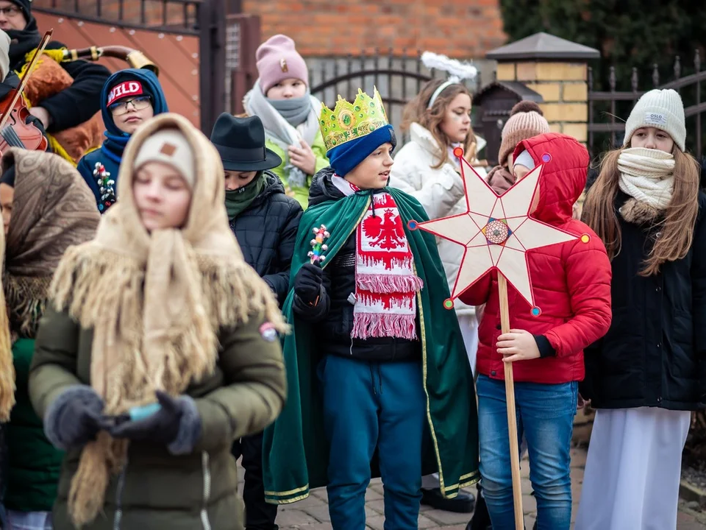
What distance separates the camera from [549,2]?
19948 millimetres

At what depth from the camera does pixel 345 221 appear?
24.1ft

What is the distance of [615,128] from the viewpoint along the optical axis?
40.6 ft

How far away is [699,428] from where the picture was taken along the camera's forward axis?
10.4 m

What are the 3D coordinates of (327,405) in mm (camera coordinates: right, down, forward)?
(-100, 552, 7448)

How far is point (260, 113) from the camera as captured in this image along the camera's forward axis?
10.0 metres

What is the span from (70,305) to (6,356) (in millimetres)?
549

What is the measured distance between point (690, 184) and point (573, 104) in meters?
5.03

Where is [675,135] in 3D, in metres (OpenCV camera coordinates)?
(1.37, -0.55, 8.03)

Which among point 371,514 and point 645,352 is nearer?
point 645,352

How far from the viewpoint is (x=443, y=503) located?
9.35 meters

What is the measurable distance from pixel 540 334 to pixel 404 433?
2.21 feet

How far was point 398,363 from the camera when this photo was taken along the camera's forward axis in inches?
292

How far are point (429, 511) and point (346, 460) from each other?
209 centimetres

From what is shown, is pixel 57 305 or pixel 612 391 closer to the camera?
pixel 57 305

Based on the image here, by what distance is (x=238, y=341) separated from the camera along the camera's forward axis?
483 cm

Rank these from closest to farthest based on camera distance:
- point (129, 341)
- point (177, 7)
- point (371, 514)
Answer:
1. point (129, 341)
2. point (371, 514)
3. point (177, 7)

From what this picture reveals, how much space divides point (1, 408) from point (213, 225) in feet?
3.02

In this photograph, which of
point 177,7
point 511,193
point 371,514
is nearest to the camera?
point 511,193

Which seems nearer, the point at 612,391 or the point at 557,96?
the point at 612,391

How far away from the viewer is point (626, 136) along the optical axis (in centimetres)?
830

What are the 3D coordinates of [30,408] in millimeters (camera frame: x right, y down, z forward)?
(-937, 415, 5487)

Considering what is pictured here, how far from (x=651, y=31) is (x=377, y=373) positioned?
12.4 metres
